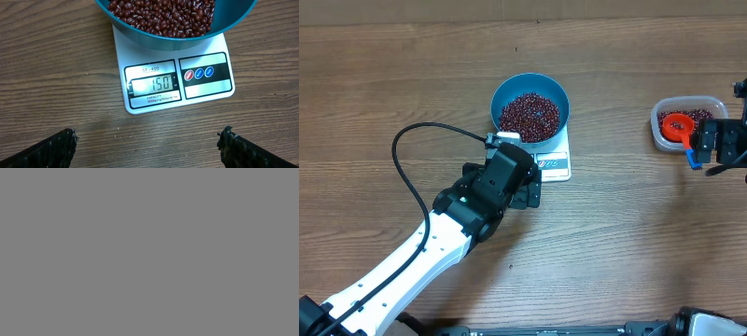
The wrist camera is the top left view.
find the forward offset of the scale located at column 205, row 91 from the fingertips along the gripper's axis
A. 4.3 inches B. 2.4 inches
A. 4.3 inches

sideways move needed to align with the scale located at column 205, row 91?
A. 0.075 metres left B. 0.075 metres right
B. 0.075 metres right

